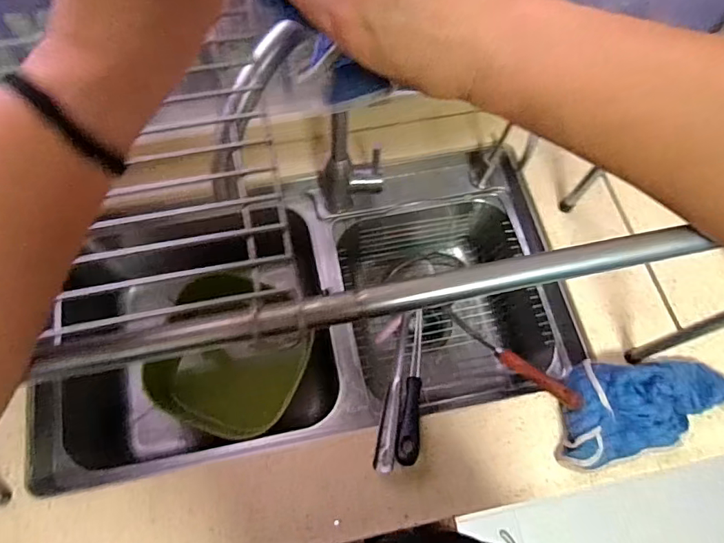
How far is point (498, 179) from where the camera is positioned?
0.849 m

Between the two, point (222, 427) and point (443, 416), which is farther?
point (222, 427)

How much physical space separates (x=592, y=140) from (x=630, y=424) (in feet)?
1.783

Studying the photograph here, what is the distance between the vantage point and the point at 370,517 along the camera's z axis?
0.604 metres

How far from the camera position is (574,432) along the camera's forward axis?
0.646 m

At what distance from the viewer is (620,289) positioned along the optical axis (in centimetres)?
74.0

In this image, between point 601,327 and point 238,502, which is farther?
point 601,327

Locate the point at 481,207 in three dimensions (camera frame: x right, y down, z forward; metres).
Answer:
(0.202, -0.108, 0.843)

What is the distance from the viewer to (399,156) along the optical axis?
2.776 ft

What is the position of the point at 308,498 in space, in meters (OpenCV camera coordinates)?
(-0.069, 0.289, 0.622)

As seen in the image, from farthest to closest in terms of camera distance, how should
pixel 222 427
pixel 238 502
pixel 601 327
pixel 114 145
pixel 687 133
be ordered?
pixel 222 427 → pixel 601 327 → pixel 238 502 → pixel 687 133 → pixel 114 145

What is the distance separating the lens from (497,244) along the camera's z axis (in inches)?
33.59

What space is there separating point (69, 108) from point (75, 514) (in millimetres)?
620

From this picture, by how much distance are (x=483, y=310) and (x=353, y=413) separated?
341 mm

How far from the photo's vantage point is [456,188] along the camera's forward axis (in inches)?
33.99

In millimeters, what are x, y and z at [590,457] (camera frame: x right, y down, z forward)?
(288, 234, 632)

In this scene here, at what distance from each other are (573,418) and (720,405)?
216 mm

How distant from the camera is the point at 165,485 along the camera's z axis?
61.0 cm

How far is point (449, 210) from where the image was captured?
88.5cm

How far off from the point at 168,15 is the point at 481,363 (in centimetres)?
82.2

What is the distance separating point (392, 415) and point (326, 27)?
509 mm

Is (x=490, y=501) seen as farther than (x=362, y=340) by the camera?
No

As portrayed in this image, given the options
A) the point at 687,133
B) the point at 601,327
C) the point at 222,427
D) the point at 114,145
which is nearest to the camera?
the point at 114,145
